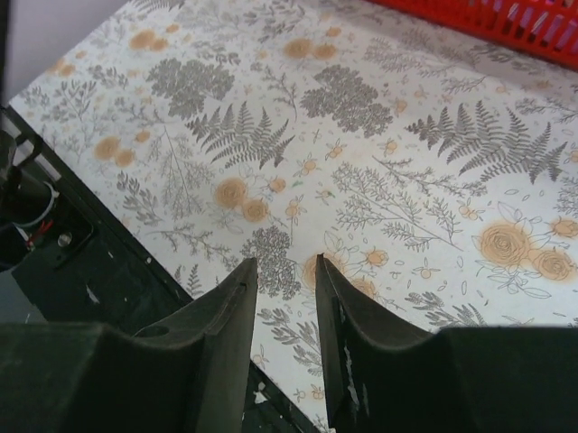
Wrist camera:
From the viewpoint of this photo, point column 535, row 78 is 15.5 inches away.
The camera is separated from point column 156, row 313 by 14.8 inches.
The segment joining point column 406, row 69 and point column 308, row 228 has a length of 9.5 inches.
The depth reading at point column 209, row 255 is 15.4 inches.
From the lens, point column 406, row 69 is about 17.2 inches away.
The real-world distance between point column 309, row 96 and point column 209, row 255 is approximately 9.4 inches.
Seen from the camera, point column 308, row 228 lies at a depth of 14.9 inches.
